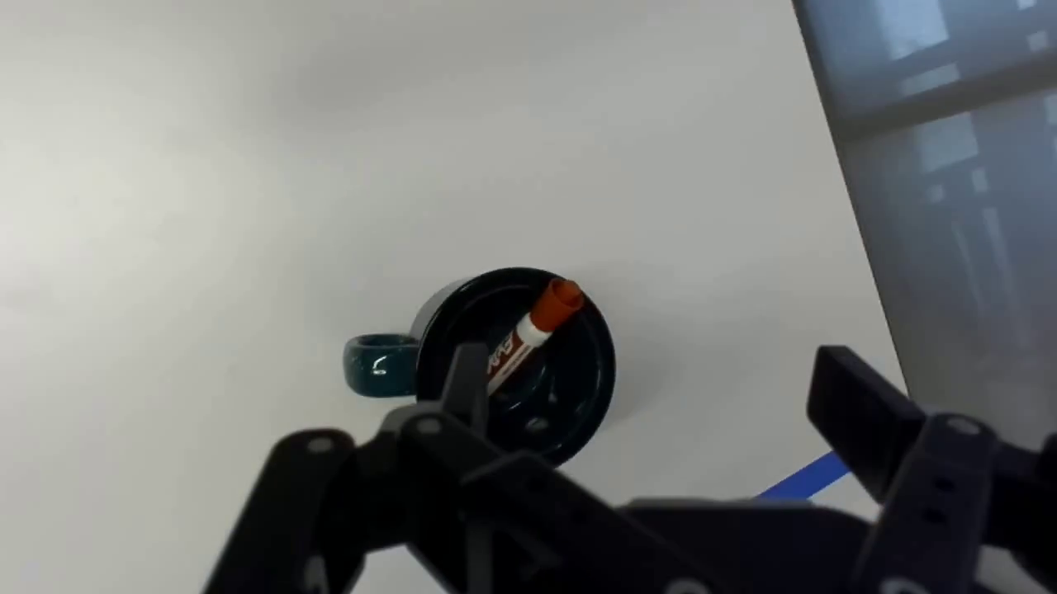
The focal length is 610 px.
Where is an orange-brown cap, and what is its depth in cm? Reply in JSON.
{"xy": [559, 302], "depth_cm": 28.3}
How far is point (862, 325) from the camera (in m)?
0.469
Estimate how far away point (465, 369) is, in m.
0.139
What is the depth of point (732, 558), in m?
0.085
